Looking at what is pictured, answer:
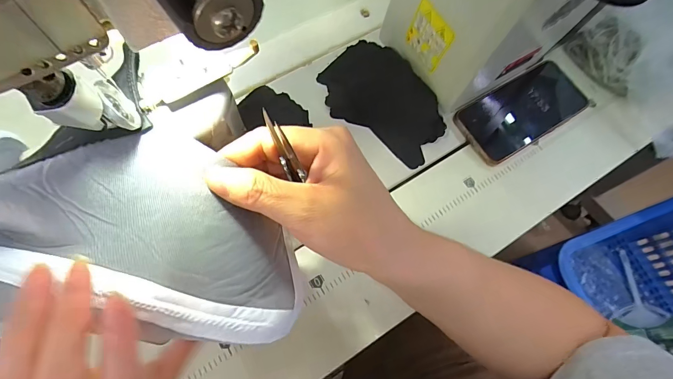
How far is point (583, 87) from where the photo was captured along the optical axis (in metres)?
0.439

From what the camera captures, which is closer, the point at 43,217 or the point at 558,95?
the point at 43,217

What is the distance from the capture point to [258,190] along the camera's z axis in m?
0.185

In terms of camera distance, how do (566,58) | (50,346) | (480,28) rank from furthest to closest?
1. (566,58)
2. (480,28)
3. (50,346)

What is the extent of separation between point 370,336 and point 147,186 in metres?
0.238

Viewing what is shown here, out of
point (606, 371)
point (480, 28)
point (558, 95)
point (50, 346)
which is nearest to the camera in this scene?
point (50, 346)

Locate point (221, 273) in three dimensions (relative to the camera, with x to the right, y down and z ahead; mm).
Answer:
(-63, 46, 196)

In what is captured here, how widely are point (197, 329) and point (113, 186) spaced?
0.090 metres

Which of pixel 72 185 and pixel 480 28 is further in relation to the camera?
pixel 480 28

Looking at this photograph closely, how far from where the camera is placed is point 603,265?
847 millimetres

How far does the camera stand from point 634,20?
42.5 cm

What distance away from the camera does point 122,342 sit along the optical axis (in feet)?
0.534

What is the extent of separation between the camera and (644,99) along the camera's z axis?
1.364 feet

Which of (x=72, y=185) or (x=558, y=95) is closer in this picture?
(x=72, y=185)

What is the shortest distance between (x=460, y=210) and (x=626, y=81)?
26.1cm

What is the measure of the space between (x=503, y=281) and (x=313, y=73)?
29.8cm

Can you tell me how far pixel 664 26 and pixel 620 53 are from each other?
0.143ft

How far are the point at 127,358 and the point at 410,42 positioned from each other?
0.371m

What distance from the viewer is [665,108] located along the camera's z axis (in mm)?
408

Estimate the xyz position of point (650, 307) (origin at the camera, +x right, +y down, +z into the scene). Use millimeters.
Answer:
(733, 275, 835)

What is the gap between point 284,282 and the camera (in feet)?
0.737

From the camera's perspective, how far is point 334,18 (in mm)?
455

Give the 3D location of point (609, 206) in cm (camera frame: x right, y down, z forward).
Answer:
(81.6, 5.1, 107.1)
